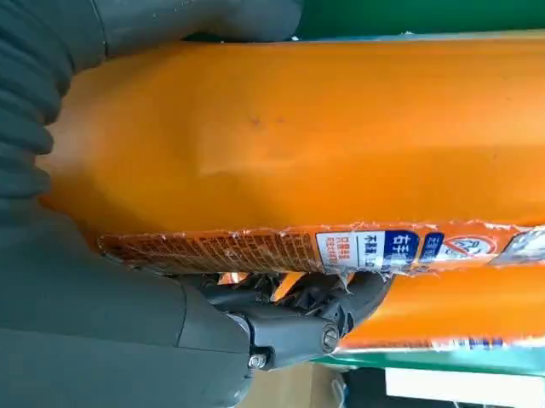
Operator: Please determine how far apart the point at (423, 134) and the orange bottle at (368, 137) are. Measure in mm. Answer in a sentence.
Robot: In the real scene, the point at (423, 134) and the orange bottle at (368, 137) are separated by 14 mm, point to point.
Operator: Quick one: depth of the orange bottle at (368, 137) (mm)? Answer in a sentence.
Robot: Seen from the camera, the orange bottle at (368, 137) lies at a depth of 95 mm.
Operator: The point at (522, 125) from the point at (129, 133), distance (mm)? Answer in a sentence.
Robot: A straight line from the point at (522, 125) to the point at (129, 133) would be 104 mm long.
Operator: does the camera sit more than 60 mm from the point at (423, 134)
Robot: Yes.
Operator: the depth at the point at (129, 133) (mm)? Answer in a sentence.
Robot: From where the picture was taken, the point at (129, 133) is about 106 mm away.
Operator: Distance of the point at (522, 125) from the lens (mm)? Answer in a sentence.
Robot: From the look of it, the point at (522, 125) is 88 mm from the camera.
